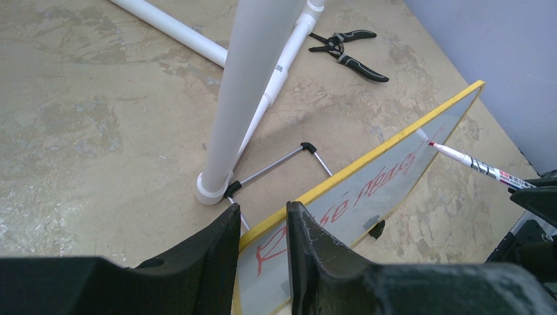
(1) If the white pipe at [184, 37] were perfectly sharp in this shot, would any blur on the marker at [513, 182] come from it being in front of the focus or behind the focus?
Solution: in front of the focus
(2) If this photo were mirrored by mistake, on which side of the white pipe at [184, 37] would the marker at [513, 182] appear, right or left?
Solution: left
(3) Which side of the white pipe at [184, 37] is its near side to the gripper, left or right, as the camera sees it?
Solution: right
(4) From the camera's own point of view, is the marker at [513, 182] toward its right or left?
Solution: right
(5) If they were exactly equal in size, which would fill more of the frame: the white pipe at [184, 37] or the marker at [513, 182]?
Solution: the marker
